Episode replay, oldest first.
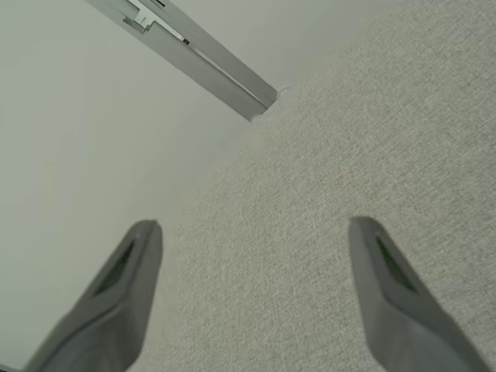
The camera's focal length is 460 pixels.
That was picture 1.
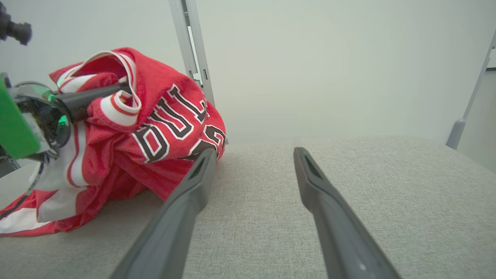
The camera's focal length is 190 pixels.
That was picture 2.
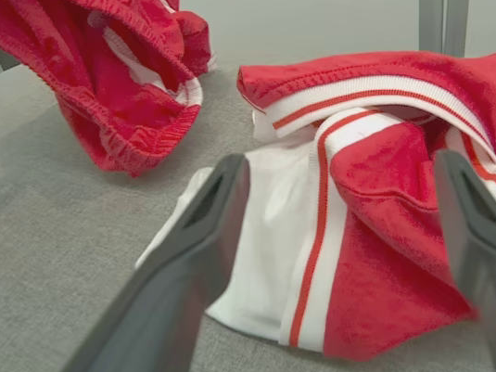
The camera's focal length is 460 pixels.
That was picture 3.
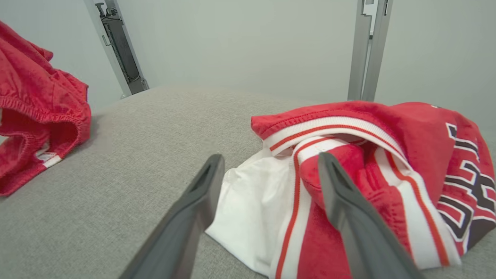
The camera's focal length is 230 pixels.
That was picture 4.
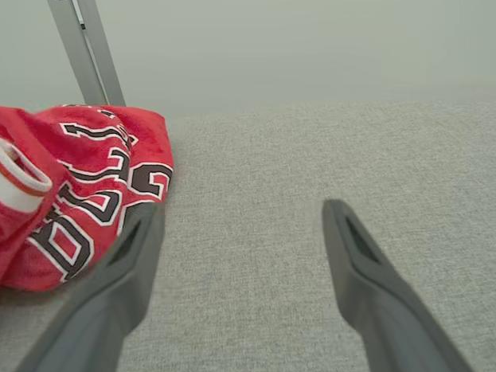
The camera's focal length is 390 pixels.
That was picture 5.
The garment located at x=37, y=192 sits 20 cm from the camera.
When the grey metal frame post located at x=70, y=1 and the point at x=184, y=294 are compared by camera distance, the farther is the grey metal frame post located at x=70, y=1.
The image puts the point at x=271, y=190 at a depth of 30 cm.
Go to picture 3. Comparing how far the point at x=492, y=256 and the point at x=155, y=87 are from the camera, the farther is the point at x=155, y=87.
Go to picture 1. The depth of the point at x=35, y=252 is 99 cm.
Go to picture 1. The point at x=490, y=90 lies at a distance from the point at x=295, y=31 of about 54 cm.
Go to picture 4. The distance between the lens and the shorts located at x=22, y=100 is 31 cm.
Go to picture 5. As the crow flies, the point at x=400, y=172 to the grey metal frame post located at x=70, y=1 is 62 cm.
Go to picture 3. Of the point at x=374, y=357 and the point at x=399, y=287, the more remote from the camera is the point at x=374, y=357.
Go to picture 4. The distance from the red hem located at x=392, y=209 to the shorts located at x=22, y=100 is 42 cm.
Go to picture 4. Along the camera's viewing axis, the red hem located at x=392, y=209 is 10 cm out.
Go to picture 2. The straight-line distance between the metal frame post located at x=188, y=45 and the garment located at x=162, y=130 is 55 cm.
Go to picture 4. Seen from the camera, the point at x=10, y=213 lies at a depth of 27 cm.
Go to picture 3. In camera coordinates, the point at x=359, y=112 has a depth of 19 cm.
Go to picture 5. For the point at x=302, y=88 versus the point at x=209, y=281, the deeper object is the point at x=302, y=88.
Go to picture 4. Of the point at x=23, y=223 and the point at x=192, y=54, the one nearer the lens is the point at x=23, y=223.
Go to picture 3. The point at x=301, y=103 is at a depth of 21 cm.
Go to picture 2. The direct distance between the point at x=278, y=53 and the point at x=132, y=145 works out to 58 cm.
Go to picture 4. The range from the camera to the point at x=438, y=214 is 10 cm.
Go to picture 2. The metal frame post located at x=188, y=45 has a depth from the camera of 64 cm.
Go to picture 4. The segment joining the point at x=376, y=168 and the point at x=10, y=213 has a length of 38 cm.
